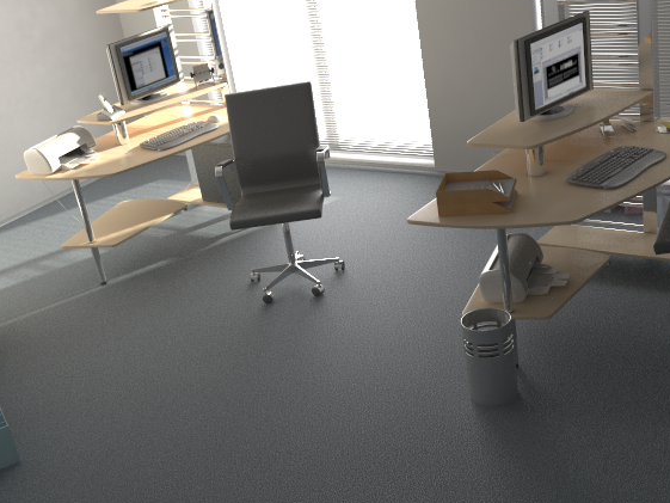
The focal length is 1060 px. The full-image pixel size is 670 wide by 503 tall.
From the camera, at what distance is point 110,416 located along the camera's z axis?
4.93m

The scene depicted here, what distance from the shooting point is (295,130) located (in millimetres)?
5873

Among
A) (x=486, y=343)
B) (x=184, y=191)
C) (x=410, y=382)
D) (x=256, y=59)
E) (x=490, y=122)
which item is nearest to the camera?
(x=486, y=343)

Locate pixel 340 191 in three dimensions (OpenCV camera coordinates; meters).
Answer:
(0.04, -0.40, 7.27)

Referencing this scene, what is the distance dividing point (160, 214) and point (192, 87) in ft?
2.93

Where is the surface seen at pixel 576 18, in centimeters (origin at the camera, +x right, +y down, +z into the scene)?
(111, -107, 504)

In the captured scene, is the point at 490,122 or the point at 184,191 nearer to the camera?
the point at 490,122

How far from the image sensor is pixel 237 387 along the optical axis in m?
4.99

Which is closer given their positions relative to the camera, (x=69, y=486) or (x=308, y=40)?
(x=69, y=486)

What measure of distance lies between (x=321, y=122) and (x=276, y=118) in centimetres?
194

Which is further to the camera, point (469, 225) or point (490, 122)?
point (490, 122)

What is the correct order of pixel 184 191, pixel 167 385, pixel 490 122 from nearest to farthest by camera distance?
pixel 167 385 < pixel 490 122 < pixel 184 191

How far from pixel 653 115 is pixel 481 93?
169 centimetres

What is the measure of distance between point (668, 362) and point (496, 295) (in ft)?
2.56

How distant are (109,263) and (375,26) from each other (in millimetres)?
2364

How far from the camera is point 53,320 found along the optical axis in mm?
6052

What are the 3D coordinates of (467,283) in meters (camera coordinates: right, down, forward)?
(0.70, 0.17, 5.64)

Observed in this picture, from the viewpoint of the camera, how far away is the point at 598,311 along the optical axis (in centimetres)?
513

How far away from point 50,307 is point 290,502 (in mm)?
2713

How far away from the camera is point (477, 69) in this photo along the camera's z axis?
676cm

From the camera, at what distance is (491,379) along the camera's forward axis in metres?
4.44

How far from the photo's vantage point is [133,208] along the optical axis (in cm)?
679

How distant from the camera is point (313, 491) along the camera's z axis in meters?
4.13
